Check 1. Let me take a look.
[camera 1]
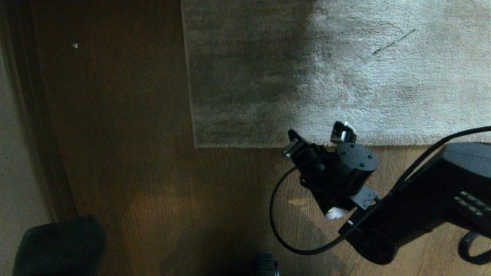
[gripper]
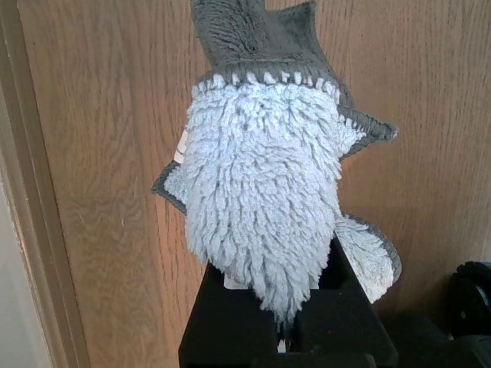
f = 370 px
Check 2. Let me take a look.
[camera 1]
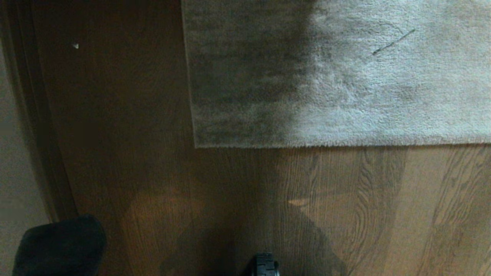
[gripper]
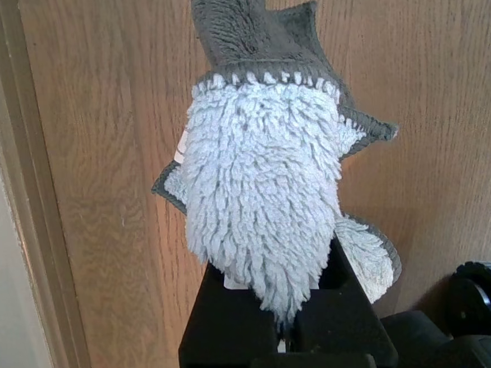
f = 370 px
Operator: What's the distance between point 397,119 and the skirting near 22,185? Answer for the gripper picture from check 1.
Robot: They're about 45.2 centimeters apart.
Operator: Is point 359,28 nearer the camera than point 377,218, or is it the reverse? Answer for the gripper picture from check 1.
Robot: The closer one is point 359,28.
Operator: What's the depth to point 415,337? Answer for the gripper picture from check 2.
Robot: 43.9 centimeters, roughly.
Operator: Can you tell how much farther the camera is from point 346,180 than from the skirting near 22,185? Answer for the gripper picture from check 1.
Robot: Close to 7.0 centimeters.
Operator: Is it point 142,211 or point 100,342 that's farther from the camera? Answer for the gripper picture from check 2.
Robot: Point 100,342 lies farther out.
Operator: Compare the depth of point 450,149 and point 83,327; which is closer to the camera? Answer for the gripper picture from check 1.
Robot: Going with point 450,149.
